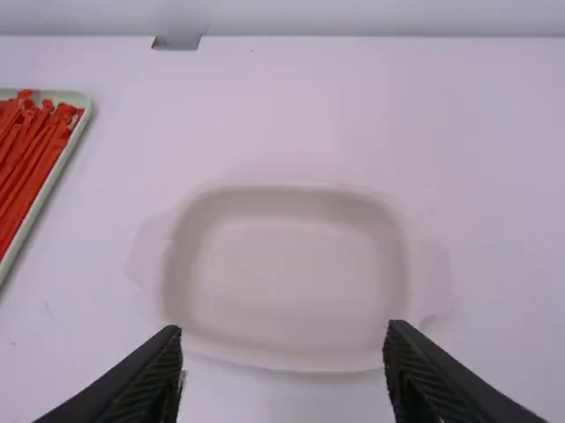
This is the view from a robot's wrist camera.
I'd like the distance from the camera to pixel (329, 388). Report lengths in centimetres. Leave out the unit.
25
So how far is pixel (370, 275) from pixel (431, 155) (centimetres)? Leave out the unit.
15
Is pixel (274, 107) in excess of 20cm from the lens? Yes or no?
Yes.
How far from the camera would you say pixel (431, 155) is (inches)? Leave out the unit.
14
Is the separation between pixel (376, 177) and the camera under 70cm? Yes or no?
Yes.
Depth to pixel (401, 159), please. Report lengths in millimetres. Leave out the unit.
346
